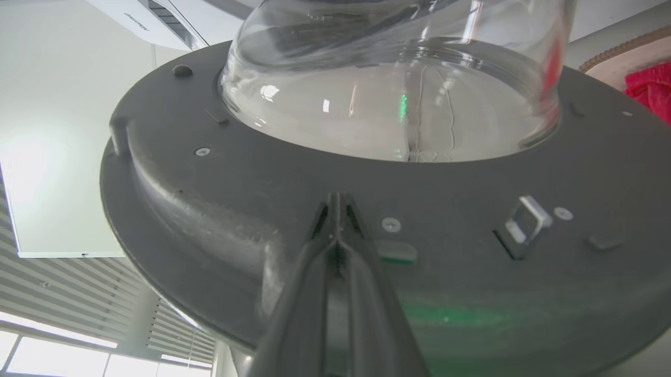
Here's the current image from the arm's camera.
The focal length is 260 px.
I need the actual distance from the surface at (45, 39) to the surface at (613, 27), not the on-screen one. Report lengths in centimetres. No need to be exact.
158 cm
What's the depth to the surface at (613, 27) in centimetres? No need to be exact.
39 cm
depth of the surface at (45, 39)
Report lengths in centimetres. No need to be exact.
86 cm
